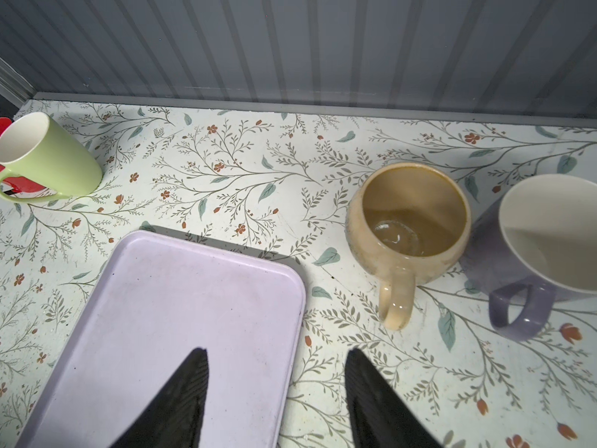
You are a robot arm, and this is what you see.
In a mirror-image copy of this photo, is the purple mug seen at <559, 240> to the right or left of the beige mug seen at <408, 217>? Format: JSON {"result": "left"}
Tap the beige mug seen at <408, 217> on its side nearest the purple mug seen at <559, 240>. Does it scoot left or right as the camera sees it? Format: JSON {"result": "left"}
